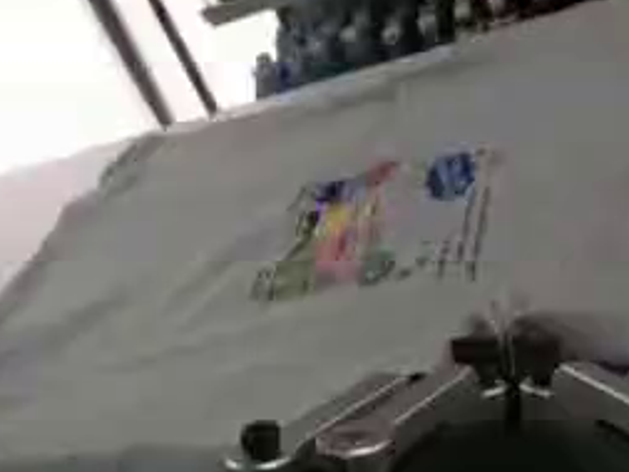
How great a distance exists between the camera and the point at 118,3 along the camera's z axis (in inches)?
95.68

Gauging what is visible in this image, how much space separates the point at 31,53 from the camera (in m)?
2.664

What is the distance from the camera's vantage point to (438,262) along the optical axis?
0.461 metres

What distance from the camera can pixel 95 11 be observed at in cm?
241.8

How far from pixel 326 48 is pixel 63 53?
4.240ft

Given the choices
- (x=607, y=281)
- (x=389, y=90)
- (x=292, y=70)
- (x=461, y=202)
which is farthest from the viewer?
(x=292, y=70)

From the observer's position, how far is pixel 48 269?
0.703m

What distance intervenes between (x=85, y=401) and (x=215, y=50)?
2024 mm

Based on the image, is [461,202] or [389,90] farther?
[389,90]

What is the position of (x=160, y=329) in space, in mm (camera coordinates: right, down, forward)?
(-90, 56, 535)

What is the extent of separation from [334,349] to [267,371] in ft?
0.122

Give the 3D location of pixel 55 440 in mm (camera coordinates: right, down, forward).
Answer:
(-129, 105, 469)

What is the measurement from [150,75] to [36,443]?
2.146 meters

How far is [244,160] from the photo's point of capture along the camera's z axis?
70.8cm

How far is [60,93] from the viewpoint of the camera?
8.912 feet

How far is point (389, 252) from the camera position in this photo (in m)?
0.494

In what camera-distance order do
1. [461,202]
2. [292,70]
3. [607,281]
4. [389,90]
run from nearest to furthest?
[607,281], [461,202], [389,90], [292,70]

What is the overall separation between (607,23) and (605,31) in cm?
1.1

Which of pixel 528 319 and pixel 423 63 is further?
pixel 423 63

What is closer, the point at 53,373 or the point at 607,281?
the point at 607,281

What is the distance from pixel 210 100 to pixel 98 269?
1.027 meters

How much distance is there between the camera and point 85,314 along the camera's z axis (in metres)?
0.600

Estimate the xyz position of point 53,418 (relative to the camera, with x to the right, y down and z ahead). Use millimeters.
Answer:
(-137, 98, 491)
